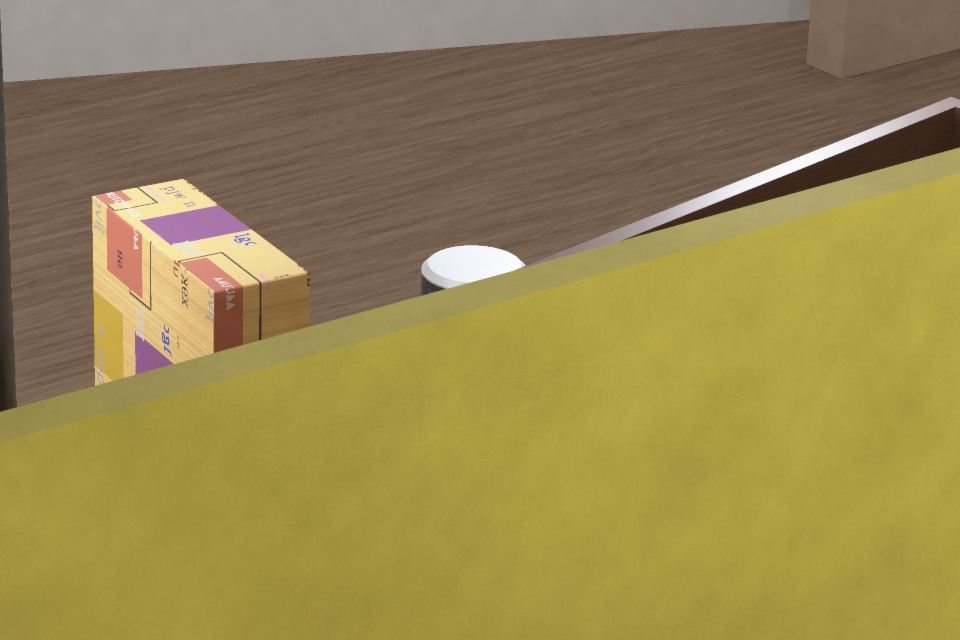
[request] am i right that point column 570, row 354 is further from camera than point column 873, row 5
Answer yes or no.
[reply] No
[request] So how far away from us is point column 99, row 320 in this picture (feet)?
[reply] 6.6 ft
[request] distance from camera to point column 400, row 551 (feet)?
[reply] 4.1 ft
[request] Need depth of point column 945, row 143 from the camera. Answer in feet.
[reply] 7.5 ft
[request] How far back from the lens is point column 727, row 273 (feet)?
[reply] 4.3 ft
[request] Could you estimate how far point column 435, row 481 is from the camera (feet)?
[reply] 4.1 ft
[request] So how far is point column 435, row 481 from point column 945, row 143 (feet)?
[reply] 3.6 ft
